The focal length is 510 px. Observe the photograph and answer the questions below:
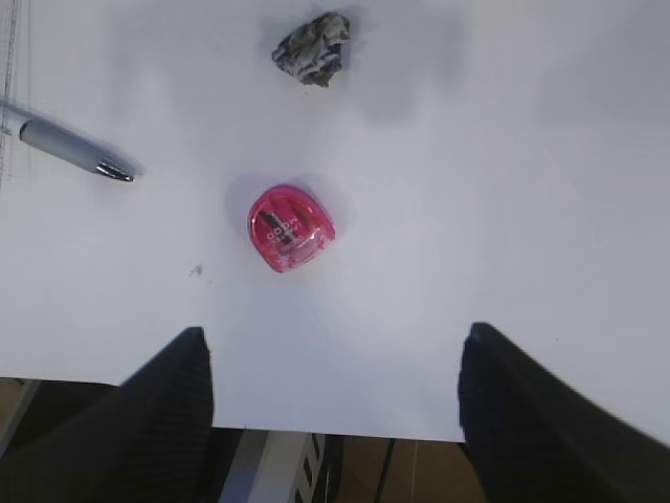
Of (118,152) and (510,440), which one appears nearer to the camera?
(510,440)

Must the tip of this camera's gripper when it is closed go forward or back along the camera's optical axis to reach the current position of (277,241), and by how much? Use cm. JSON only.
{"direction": "forward", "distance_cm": 13.1}

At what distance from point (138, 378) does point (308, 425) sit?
224mm

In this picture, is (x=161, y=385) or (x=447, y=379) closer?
(x=161, y=385)

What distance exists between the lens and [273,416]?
11.71 inches

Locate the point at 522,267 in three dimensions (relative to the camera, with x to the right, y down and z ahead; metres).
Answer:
(0.096, 0.019, 0.267)

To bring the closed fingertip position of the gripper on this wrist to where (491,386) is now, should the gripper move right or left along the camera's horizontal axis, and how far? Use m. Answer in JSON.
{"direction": "right", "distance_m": 0.031}

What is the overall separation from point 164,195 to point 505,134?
173 millimetres

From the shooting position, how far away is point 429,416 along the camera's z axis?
29.3cm

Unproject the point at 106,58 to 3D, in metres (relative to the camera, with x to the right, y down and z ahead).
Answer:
(-0.111, -0.083, 0.250)

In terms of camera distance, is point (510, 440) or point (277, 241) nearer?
point (510, 440)

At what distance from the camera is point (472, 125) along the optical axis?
24.9 cm

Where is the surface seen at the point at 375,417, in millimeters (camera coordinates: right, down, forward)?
(22, 106, 294)

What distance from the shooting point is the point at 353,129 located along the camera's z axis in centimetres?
25.2

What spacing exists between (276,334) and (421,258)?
0.295ft

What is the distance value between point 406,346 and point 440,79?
0.141m

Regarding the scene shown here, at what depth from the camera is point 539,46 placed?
238 millimetres

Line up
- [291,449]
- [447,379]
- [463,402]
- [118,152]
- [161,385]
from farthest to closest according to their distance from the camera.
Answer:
[291,449] > [447,379] > [118,152] > [463,402] > [161,385]

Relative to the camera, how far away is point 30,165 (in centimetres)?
26.5

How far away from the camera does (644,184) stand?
25.3 centimetres

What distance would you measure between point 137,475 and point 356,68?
8.08 inches

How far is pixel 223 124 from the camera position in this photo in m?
0.255

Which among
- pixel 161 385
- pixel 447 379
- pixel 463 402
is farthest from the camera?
pixel 447 379

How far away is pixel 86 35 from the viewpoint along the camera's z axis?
247mm

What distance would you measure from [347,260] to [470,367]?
16.2 cm

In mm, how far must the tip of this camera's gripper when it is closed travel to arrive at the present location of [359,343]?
166

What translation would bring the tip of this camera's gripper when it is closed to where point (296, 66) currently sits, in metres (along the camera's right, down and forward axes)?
(-0.017, -0.098, 0.107)
